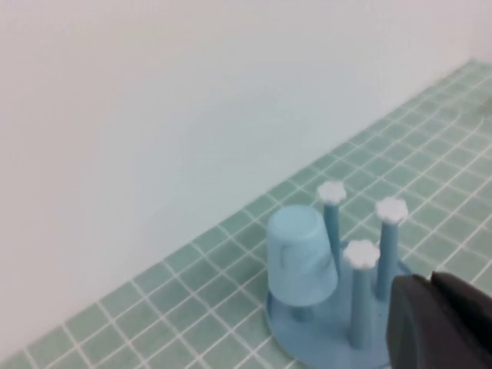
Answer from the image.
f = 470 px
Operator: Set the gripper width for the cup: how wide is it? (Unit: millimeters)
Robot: 66 millimeters
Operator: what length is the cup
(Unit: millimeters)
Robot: 105 millimeters
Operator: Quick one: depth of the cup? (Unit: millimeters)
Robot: 461 millimeters
